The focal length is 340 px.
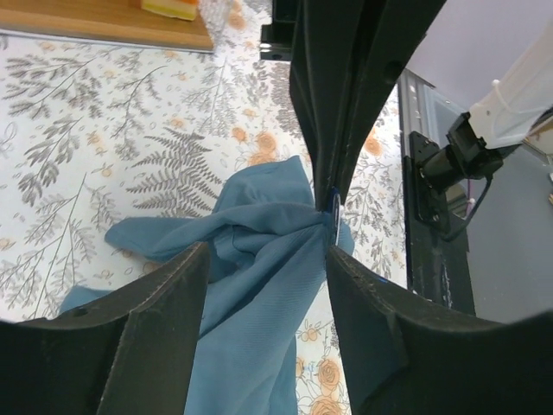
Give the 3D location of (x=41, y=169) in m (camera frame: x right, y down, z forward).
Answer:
(-0.215, -0.038, 0.316)

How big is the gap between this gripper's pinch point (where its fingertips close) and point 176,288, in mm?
57

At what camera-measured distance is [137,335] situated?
0.234 ft

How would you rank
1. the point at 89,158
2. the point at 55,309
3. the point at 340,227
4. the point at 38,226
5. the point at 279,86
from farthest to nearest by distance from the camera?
the point at 279,86 > the point at 89,158 > the point at 38,226 > the point at 55,309 > the point at 340,227

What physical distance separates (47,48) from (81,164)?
15.3 centimetres

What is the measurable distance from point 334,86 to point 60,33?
391mm

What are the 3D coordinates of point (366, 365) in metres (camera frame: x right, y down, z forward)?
(0.025, 0.040, 0.087)

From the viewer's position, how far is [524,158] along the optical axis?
830 mm

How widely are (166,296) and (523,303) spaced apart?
26.37 inches

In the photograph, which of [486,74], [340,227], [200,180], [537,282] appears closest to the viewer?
[340,227]

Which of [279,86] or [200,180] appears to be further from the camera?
[279,86]

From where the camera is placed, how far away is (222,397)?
23.6 centimetres

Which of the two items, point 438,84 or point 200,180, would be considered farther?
point 438,84

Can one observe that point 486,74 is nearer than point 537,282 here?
No

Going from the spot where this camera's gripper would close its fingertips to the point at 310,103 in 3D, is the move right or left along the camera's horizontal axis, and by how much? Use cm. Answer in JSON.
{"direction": "right", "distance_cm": 2.3}

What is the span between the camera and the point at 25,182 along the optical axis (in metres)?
0.305

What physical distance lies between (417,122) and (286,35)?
567 mm

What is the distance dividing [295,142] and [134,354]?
1.447 ft

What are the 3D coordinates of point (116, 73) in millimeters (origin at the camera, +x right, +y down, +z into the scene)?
(-184, -164, 402)

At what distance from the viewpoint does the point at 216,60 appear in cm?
48.8

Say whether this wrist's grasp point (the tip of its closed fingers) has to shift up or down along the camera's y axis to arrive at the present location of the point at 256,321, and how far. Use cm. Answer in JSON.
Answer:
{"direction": "down", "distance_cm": 5.3}

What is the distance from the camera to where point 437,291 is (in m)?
0.483

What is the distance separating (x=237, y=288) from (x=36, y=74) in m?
0.323

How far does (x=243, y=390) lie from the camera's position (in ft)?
0.769

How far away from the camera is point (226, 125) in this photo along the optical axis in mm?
443

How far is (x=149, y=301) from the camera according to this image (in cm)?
8.4

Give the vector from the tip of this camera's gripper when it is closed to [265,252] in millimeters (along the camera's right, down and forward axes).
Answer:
(-1, 10, 81)
